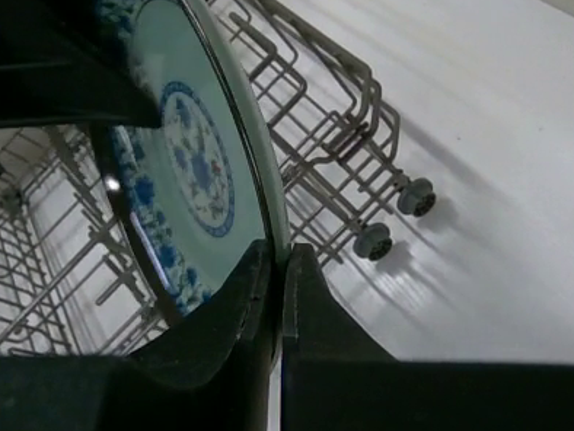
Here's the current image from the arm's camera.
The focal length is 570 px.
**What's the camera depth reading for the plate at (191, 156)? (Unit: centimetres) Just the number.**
19.1

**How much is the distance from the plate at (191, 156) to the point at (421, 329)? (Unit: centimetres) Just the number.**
33.3

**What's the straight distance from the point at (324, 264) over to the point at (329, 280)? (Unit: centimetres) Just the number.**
1.6

